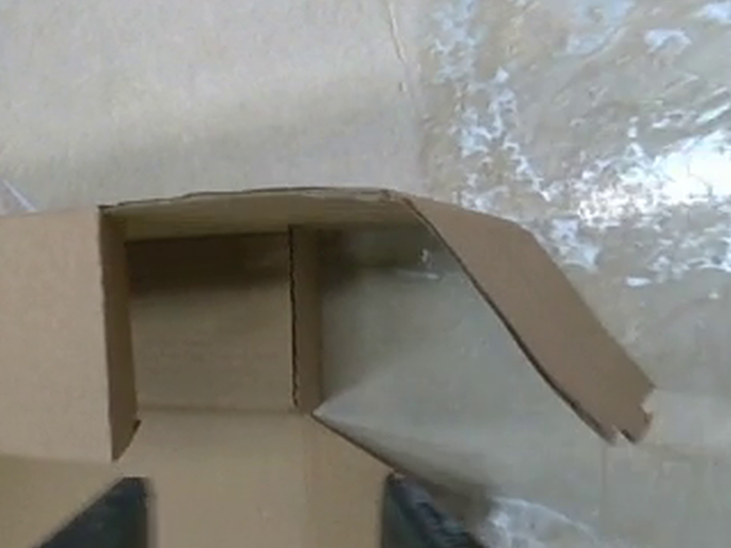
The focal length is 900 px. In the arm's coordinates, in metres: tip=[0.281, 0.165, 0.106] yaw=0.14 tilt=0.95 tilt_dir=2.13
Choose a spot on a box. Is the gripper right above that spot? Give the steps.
Box: at (19, 361)
Spot straight below the gripper: (444, 445)
Offset right in the image ~ -0.056 m
Offset up in the image ~ 0.022 m
Image right, in the arm's axes = (cos(yaw), sin(yaw)) = (cos(0.14), sin(0.14)) = (0.990, 0.140)
Image up, in the arm's axes = (-sin(yaw), cos(yaw)) = (-0.140, 0.990)
Move = offset right * image right + offset up * image up = -0.056 * (0.990, 0.140) + 0.022 * (-0.140, 0.990) = (-0.059, 0.014) m
Target = tip + move = (0.281, 0.165) + (-0.059, 0.014) = (0.222, 0.179) m
Length of the move = sqrt((-0.059)**2 + 0.014**2) = 0.061 m
Lined up (within 0.02 m)? 0.061 >= 0.02, so no
